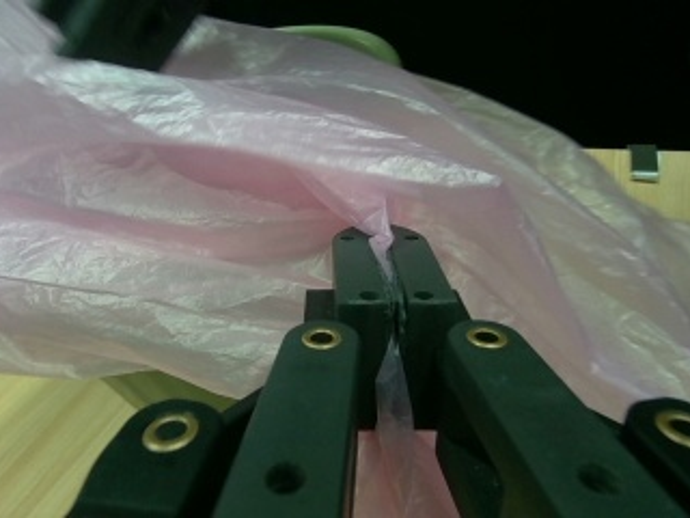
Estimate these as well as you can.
* **additional distance the spot at pixel (615, 171) beyond the spot at pixel (74, 447):** 11.4 cm
* **camera-to-spot at pixel (408, 404) distance:** 8.4 cm
* **the spot at pixel (50, 452) camera distance:** 32.4 cm
* **farther-by the spot at pixel (628, 180) vs the spot at pixel (384, 396):** 34.1 cm
* **sensor-to-spot at pixel (415, 311) distance:** 8.1 cm
* **point-to-point distance the spot at pixel (384, 396)–the spot at pixel (408, 404):** 0.5 cm
